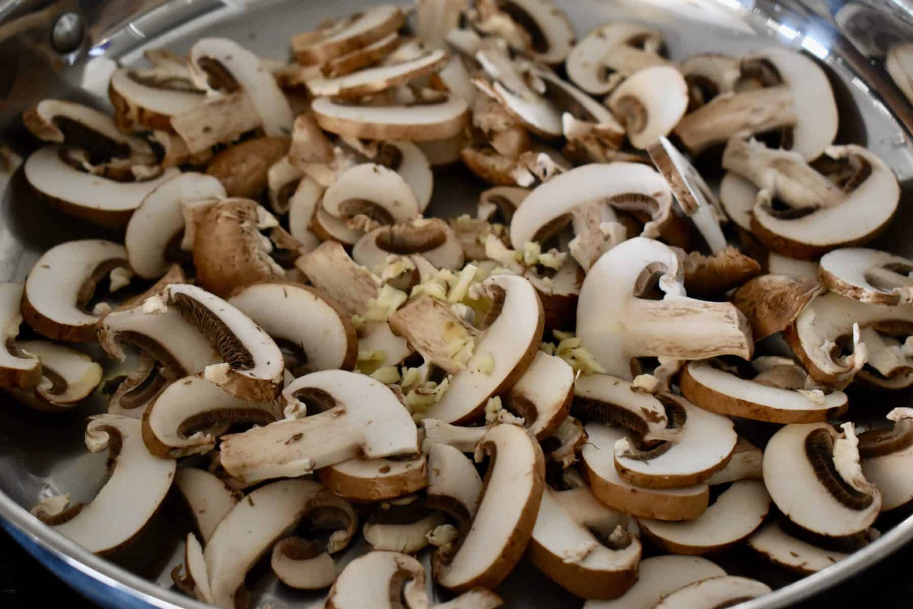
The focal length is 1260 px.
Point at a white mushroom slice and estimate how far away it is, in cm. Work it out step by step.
Pixel: (324, 430)
Edges: (222, 459), (402, 406)
Apparent size = √((402 - 222)² + (459 - 406)²) = 188 px
Real size ≈ 4.7 cm
Distance from the camera = focal length × real size / apparent size = 1260 × 4.7 / 188 = 31.5 cm
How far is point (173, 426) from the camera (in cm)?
32.6
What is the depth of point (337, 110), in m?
0.405
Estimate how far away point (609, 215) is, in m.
0.384
